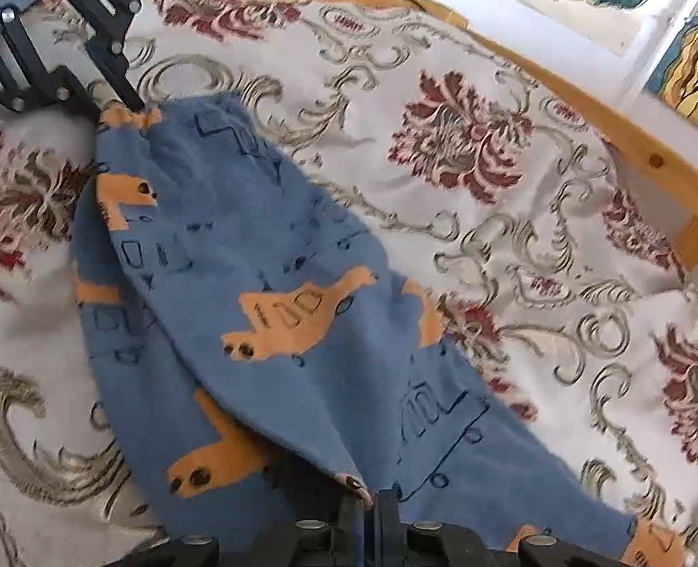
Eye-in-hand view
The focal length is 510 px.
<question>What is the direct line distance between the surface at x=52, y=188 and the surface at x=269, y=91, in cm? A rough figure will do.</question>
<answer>The distance is about 19 centimetres.</answer>
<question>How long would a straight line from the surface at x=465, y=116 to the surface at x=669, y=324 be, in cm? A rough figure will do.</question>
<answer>They're about 28 centimetres apart.</answer>
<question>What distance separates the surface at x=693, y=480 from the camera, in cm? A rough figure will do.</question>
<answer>Roughly 30 centimetres from the viewpoint.</answer>
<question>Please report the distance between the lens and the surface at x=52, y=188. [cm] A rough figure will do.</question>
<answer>I'd say 25 centimetres.</answer>
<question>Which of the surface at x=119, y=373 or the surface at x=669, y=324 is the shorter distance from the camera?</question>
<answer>The surface at x=119, y=373 is in front.</answer>
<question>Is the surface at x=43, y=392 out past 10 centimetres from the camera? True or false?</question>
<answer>True.</answer>
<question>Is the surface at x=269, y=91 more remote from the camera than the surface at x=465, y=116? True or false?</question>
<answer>False.</answer>
